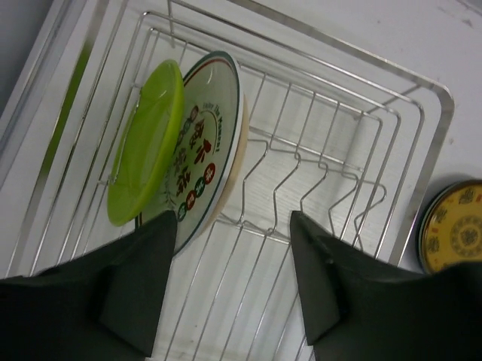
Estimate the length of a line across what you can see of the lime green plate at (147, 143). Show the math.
Real size: about 13.5 cm
Opposite edges: (117, 225), (179, 65)
Size in the image = sqrt((179 - 117)^2 + (225 - 65)^2) = 172 px
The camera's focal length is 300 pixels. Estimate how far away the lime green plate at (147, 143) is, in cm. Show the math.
Depth = focal length * real size / size in the image = 300 * 13.5 / 172 = 23.5 cm
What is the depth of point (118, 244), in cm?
9.8
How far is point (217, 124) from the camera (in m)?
0.215
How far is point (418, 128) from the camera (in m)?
0.354
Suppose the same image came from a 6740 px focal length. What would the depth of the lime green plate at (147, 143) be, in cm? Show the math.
Depth = focal length * real size / size in the image = 6740 * 13.5 / 172 = 529.0 cm
